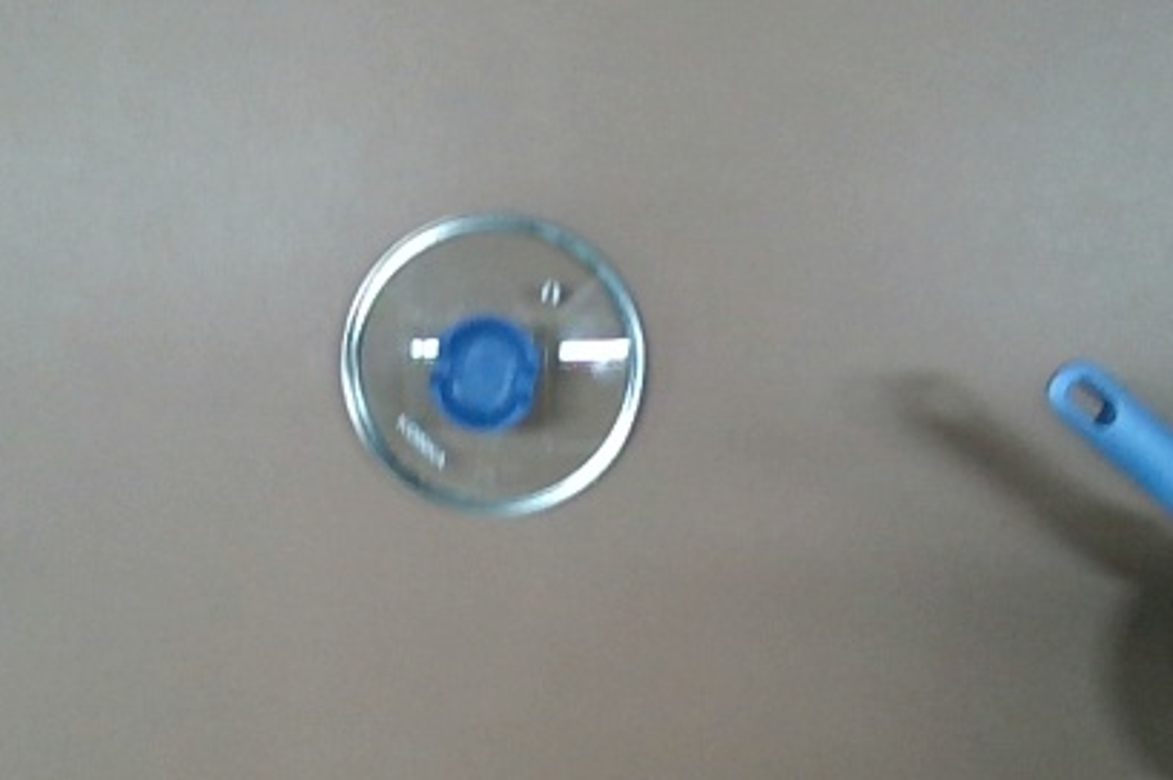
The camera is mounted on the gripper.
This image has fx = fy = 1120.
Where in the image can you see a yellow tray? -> yellow tray not found
